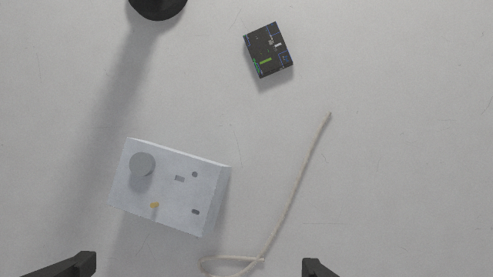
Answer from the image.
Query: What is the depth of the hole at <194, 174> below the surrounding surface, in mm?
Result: 4
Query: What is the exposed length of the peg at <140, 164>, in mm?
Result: 11
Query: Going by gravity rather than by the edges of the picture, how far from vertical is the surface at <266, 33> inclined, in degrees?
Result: 90
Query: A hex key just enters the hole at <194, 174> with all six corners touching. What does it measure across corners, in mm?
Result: 7
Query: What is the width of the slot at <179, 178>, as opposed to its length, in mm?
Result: 7
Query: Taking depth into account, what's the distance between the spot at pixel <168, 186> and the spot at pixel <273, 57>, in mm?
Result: 210
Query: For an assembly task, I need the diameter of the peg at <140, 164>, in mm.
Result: 29
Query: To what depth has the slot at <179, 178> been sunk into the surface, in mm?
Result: 3
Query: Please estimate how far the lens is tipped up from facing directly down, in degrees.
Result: 11
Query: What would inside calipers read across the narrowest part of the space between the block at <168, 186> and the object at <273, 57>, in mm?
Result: 123
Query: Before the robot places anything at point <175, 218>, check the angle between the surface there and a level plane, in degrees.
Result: 0
